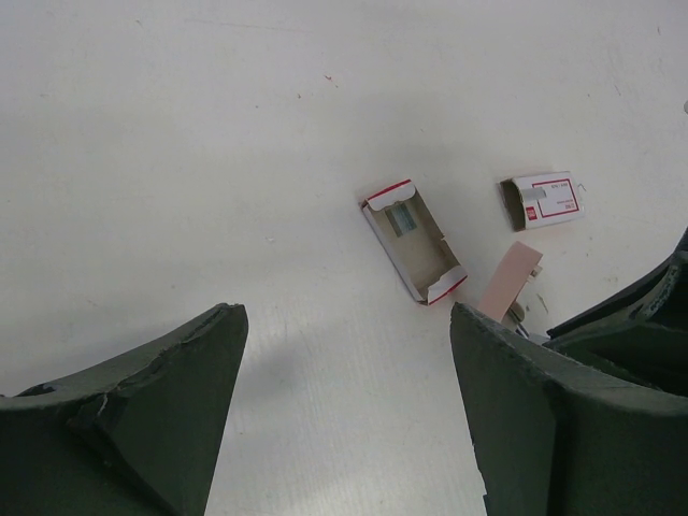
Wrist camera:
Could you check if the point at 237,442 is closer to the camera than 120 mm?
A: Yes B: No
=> B
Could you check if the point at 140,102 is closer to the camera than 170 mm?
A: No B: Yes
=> A
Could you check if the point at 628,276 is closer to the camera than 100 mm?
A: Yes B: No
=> B
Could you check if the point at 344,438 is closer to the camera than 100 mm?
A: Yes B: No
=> B
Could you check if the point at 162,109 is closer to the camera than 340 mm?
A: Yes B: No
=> A
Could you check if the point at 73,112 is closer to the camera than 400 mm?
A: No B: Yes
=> B
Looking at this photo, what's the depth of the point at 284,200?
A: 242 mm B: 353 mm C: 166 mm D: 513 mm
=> A
